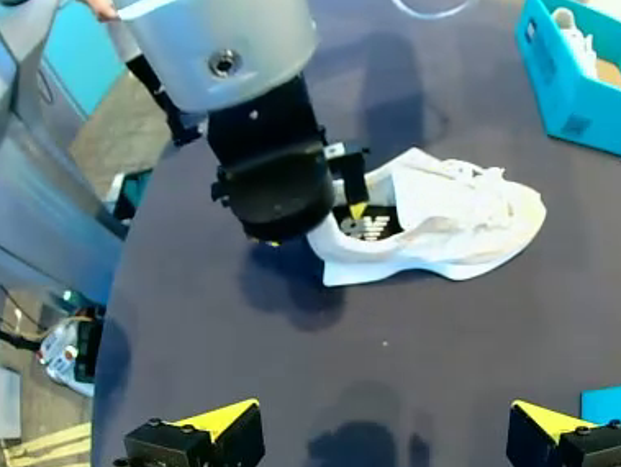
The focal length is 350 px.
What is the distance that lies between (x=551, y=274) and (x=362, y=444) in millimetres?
312

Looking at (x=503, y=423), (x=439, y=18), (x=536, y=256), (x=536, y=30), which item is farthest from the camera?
(x=439, y=18)

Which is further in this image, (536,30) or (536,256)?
(536,30)

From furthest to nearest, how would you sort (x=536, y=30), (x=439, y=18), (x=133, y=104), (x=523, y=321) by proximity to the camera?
(x=133, y=104) → (x=439, y=18) → (x=536, y=30) → (x=523, y=321)

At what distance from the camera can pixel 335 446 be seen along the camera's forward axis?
1.038ft

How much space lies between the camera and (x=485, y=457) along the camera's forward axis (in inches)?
10.90

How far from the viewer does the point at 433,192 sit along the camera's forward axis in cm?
33.2

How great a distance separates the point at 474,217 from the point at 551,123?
312 mm

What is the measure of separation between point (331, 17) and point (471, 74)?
14.21 inches

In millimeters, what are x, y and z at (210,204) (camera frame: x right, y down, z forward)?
(-146, -45, 487)

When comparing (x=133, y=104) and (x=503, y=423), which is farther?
(x=133, y=104)

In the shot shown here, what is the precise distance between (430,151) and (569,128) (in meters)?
0.25

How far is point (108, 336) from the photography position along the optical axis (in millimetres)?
423

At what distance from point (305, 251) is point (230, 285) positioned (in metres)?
0.10

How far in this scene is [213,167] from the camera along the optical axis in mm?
519

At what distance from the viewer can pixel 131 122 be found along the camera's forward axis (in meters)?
1.91

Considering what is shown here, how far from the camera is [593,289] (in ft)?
1.10

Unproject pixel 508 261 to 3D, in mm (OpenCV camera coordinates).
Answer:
(243, 30, 375)

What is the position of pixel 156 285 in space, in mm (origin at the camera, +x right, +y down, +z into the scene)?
(-216, 64, 443)

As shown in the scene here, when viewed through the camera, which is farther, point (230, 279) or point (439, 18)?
point (439, 18)

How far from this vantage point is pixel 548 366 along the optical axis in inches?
12.09

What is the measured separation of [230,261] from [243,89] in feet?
0.99

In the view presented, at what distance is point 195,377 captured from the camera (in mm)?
377
